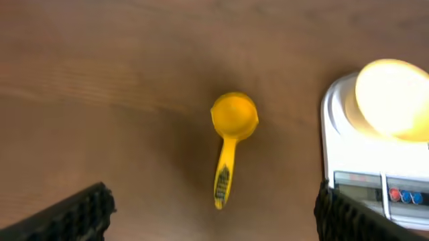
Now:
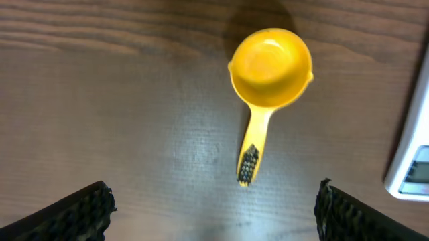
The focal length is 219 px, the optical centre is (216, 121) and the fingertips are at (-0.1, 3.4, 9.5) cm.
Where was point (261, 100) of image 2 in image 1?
[230, 131]
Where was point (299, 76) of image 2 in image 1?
[250, 120]
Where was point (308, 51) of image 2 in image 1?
[253, 104]
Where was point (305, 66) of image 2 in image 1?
[253, 114]
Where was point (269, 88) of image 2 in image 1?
[235, 125]
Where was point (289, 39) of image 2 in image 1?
[245, 98]
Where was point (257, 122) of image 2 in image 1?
[228, 147]
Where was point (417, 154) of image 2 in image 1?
[335, 177]
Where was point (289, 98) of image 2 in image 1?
[246, 132]
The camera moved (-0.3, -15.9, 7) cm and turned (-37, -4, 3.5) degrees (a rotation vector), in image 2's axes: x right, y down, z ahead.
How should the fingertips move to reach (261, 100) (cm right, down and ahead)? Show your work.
In image 1: (230, 131)
Lens distortion: small
With the camera's turn undone = (230, 131) rotated by (37, 4, -3.5) degrees = (246, -31)
Parallax in y = -31 - 100 = -131 px
Pixels from centre = -31 - 121 = -152 px
Depth = (focal length * move down - pixels from centre * move ahead) / parallax = (219 * (-15.9) - (-152) * 7) / (-131) = (-3482.1 - (-1064)) / (-131) = -2418.1 / (-131) = 18.5 cm
Right of the camera = (x - centre x) * depth / focal length = (261 - 216) * 18.5 / 219 = 3.8 cm
Down from the camera = (y - centre y) * depth / focal length = (100 - 121) * 18.5 / 219 = -1.8 cm
Offset = (right, down, depth) - fingertips = (3.8, -1.8, 18.5) - (-0.1, 3.4, 9.5) = (3.9, -5.2, 9.0) cm
If I closed now, would that point be between the fingertips? no
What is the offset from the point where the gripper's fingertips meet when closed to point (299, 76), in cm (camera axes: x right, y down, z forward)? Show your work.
In image 1: (250, 120)
Lens distortion: small
With the camera's turn undone = (250, 120) rotated by (37, 4, -3.5) degrees = (272, -51)
Parallax in y = -51 - 76 = -127 px
Pixels from centre = -51 - 121 = -172 px
Depth = (focal length * move down - pixels from centre * move ahead) / parallax = (219 * (-15.9) - (-172) * 7) / (-127) = (-3482.1 - (-1204)) / (-127) = -2278.1 / (-127) = 17.9 cm
Right of the camera = (x - centre x) * depth / focal length = (299 - 216) * 17.9 / 219 = 6.8 cm
Down from the camera = (y - centre y) * depth / focal length = (76 - 121) * 17.9 / 219 = -3.7 cm
Offset = (right, down, depth) - fingertips = (6.8, -3.7, 17.9) - (-0.1, 3.4, 9.5) = (6.9, -7.1, 8.4) cm
If I closed now, would that point be between the fingertips? no
